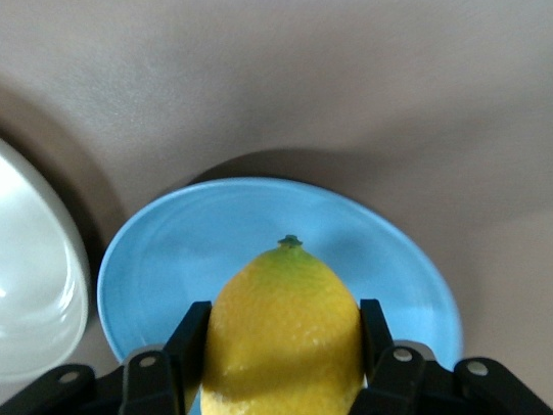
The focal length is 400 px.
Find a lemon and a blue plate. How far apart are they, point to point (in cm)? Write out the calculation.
Lemon: pixel (283, 346), depth ≈ 12.5 cm
Blue plate: pixel (172, 257), depth ≈ 23.4 cm
Difference in the image plane ≈ 7.4 cm
Depth difference = 23.4 - 12.5 = 10.9 cm
Straight-line distance = sqrt(difference in the image plane^2 + depth difference^2) = sqrt(7.4^2 + 10.9^2) = 13.2 cm
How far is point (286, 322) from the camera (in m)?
0.129
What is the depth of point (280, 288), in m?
0.140
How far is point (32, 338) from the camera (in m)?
0.266
